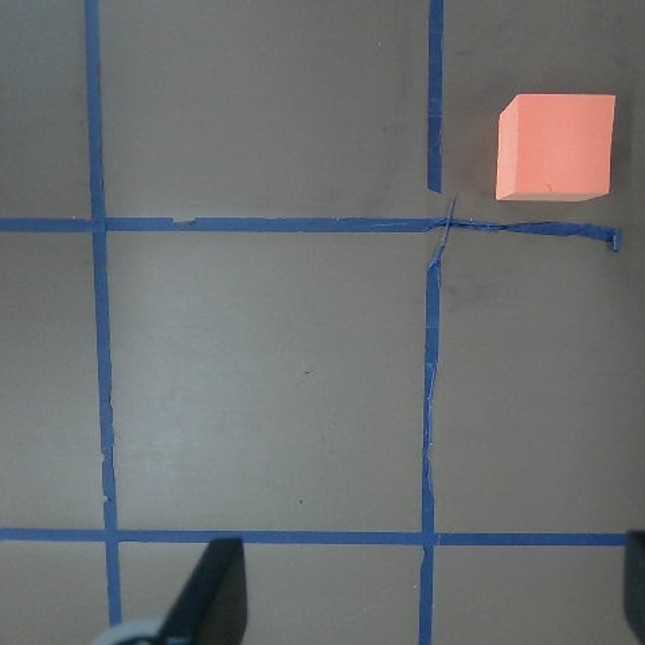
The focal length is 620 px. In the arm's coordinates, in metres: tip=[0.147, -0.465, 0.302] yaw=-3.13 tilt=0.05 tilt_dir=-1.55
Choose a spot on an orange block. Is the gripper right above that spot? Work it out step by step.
Orange block: at (552, 135)
Going straight down, the gripper lands at: (404, 380)
Gap right in the image ≈ 0.095 m
Gap up in the image ≈ 0.161 m
Image right, in the arm's axes = (cos(yaw), sin(yaw)) = (cos(-3.13), sin(-3.13)) = (-1.000, -0.012)
Image up, in the arm's axes = (-sin(yaw), cos(yaw)) = (0.012, -1.000)
Move = gap right × image right + gap up × image up = 0.095 × (-1.000, -0.012) + 0.161 × (0.012, -1.000) = (-0.093, -0.162) m
Target = tip + move = (0.147, -0.465) + (-0.093, -0.162) = (0.054, -0.627) m
Distance to move = √((-0.093)² + (-0.162)²) = 0.187 m
Lined up (within 0.02 m)? 0.187 ≥ 0.02, so no
